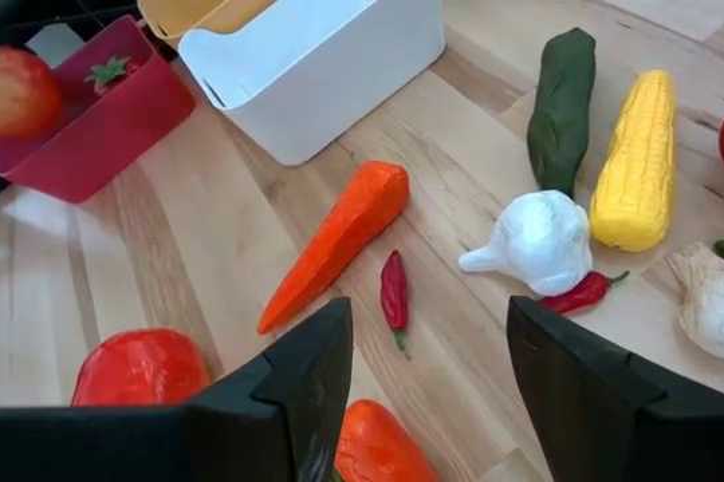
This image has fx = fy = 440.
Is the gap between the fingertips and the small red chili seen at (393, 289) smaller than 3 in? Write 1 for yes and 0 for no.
0
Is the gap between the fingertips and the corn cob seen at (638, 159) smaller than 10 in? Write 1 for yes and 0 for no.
1
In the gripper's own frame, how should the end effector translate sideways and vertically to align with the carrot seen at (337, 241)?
1.8 in left / 1.8 in down
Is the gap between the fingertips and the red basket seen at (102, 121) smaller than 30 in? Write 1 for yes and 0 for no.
1
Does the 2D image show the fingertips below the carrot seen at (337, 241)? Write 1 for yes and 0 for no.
1
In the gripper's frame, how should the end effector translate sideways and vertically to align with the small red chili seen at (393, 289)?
0.3 in left / 2.6 in down
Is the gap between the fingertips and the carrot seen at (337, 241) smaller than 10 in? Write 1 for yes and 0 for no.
1
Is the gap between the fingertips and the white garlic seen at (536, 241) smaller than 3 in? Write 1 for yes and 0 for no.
0
